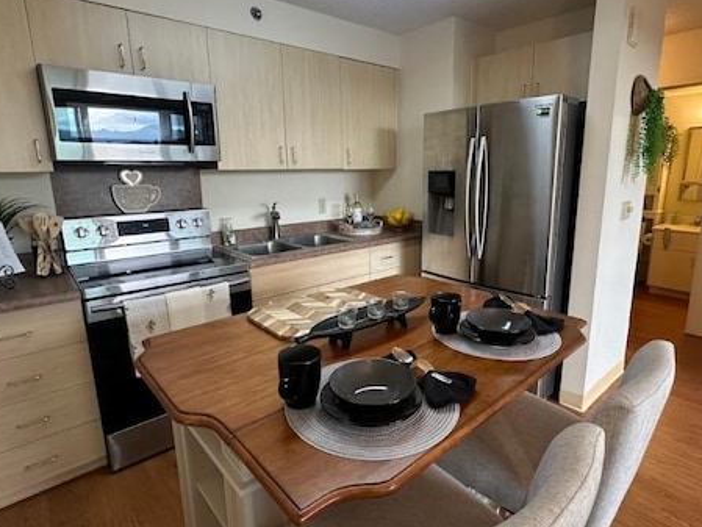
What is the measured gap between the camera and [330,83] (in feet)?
9.30

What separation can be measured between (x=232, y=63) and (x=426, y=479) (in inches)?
94.6

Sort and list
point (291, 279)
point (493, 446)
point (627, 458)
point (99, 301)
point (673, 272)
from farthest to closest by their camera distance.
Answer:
1. point (673, 272)
2. point (291, 279)
3. point (99, 301)
4. point (493, 446)
5. point (627, 458)

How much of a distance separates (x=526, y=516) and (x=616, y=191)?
84.4 inches

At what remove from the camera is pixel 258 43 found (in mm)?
2514

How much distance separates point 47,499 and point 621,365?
3.32 meters

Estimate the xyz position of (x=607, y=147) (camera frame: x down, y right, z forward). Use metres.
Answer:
(-0.61, 1.35, 2.01)

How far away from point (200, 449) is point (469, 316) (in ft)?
2.87

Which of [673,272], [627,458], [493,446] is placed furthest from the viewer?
[673,272]

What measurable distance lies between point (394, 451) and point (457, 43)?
2888 millimetres

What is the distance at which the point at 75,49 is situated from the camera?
77.9 inches

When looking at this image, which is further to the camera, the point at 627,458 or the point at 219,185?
the point at 219,185

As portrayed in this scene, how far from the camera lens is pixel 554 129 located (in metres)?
2.03

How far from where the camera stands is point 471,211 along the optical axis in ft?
8.00

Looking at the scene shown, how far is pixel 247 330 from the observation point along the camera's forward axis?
131 cm

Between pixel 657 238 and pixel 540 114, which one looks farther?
pixel 657 238

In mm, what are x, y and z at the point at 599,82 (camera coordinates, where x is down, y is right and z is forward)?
(-949, 1306, 1999)

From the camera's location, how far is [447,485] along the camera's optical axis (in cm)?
108

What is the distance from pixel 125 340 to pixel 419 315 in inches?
54.7

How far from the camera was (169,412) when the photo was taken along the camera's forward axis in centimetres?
90

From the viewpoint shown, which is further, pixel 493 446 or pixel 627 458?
pixel 493 446

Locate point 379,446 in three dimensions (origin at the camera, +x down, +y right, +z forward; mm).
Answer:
(338, 55, 752)

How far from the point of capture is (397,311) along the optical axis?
127 cm
